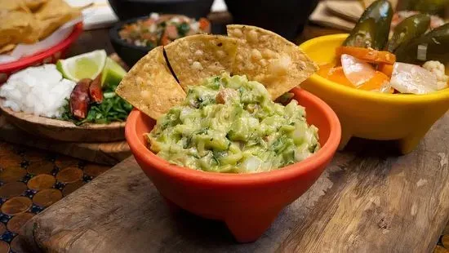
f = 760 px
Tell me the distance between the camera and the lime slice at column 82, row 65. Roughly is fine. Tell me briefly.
Its depth is about 68 cm.
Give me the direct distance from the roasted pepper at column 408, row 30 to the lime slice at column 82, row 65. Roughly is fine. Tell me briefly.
They're about 29 cm apart.
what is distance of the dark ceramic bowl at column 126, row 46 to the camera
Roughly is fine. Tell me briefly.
About 72 cm.
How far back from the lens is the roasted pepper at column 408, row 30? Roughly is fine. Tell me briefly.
Maybe 58 cm.
